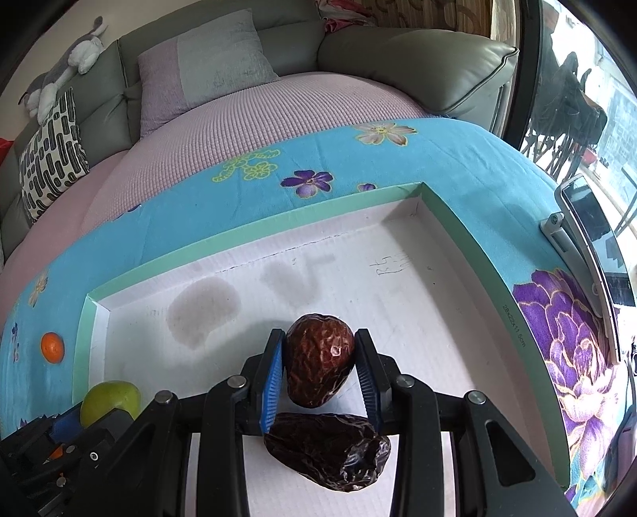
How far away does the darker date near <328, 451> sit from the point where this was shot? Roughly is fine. 7 cm.
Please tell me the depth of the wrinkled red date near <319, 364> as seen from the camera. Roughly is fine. 10 cm.
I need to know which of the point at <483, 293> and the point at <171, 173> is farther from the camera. The point at <171, 173>.
